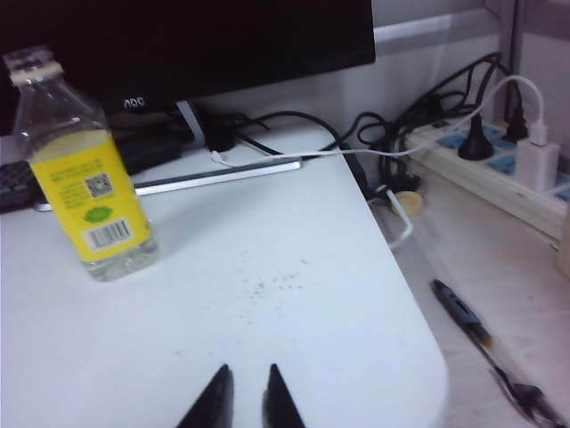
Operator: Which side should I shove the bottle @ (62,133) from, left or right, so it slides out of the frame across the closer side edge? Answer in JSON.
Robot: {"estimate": "right"}
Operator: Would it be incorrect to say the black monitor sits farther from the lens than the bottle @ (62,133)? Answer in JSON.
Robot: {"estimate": "no"}
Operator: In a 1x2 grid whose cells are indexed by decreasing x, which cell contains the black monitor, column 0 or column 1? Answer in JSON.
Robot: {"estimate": "column 1"}
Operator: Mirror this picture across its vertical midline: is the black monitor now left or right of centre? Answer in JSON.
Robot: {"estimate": "right"}
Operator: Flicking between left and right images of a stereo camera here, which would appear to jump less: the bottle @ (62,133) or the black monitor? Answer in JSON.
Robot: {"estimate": "the black monitor"}
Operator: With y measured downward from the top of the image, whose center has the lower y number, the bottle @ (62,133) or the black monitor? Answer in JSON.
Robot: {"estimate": "the black monitor"}
